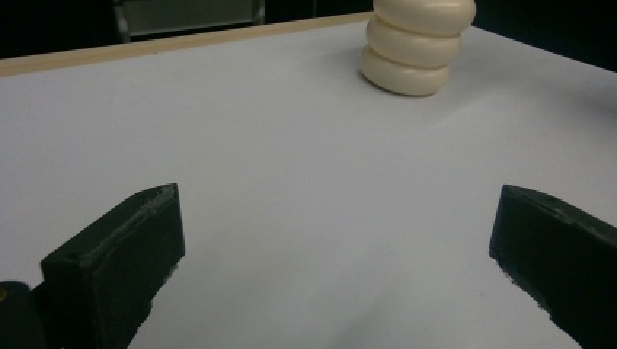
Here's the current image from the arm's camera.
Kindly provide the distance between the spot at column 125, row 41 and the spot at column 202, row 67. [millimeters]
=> about 1389 millimeters
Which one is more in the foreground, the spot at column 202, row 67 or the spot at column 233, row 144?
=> the spot at column 233, row 144
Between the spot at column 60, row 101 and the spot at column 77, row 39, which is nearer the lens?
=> the spot at column 60, row 101
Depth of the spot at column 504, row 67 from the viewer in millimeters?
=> about 468 millimeters
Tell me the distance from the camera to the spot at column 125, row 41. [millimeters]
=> about 1421 millimeters
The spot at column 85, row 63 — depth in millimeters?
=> about 353 millimeters
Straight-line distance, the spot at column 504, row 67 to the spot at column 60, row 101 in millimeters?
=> about 548 millimeters
